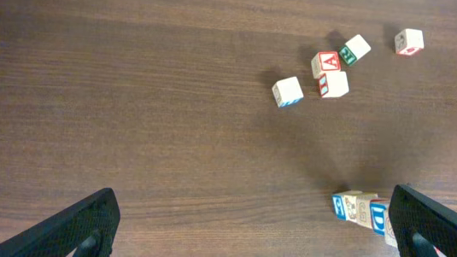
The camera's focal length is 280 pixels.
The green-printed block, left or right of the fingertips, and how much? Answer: Right by 14.3 centimetres.
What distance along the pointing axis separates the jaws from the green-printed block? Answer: 34.0 centimetres.
